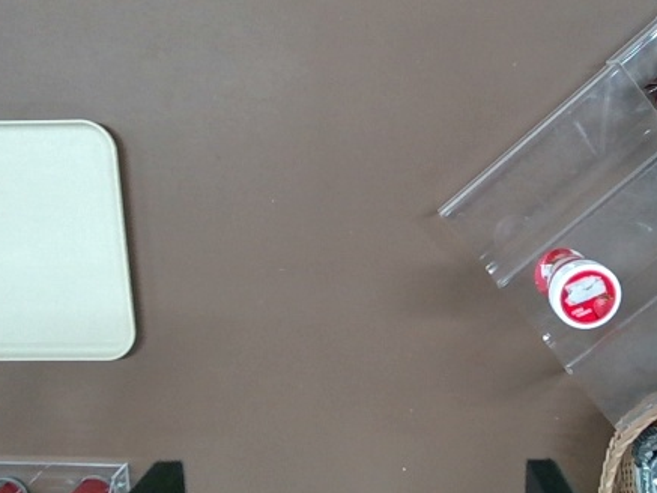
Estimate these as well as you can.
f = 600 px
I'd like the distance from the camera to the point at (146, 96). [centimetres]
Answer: approx. 61.2cm
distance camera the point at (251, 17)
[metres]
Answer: approx. 0.583m
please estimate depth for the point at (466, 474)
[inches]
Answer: approx. 25.2in
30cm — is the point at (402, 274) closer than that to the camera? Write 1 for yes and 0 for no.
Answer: 0
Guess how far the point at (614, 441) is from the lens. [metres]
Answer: approx. 0.546m
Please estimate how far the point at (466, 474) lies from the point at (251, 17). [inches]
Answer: approx. 20.5in
